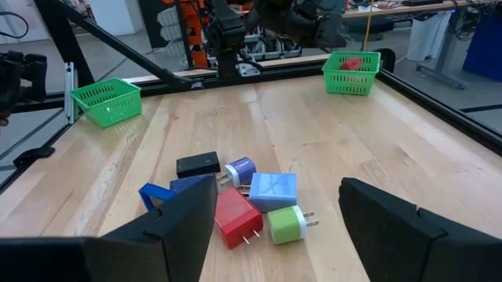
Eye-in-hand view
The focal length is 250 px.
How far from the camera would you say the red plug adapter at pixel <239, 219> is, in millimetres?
About 264 mm.

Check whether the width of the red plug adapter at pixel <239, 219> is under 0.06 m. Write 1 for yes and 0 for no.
1

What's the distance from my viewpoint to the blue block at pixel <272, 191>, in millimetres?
Around 293 mm.

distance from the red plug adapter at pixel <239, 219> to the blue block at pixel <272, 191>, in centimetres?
approx 5.3 cm

